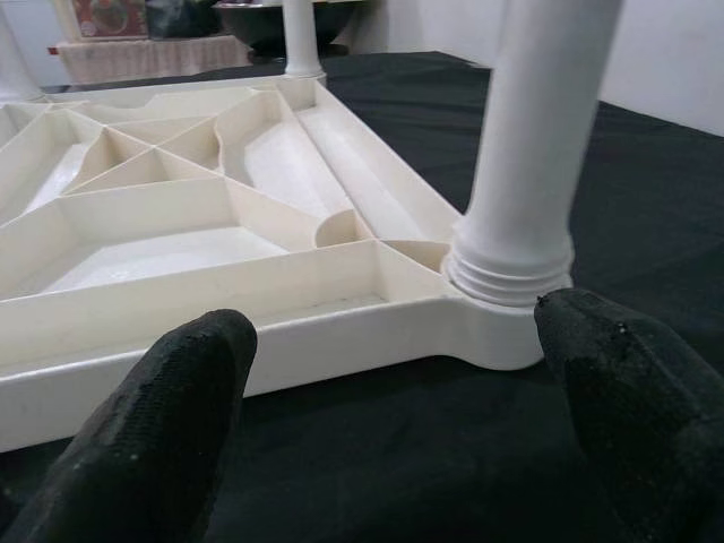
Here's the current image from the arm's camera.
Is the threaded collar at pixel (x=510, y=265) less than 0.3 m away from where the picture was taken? yes
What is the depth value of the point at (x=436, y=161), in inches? 16.0 in
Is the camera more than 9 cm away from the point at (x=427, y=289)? yes
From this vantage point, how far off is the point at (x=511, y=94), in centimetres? 15.1 cm
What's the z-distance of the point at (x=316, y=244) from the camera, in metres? 0.236 m
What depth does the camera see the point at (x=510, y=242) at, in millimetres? 173 mm
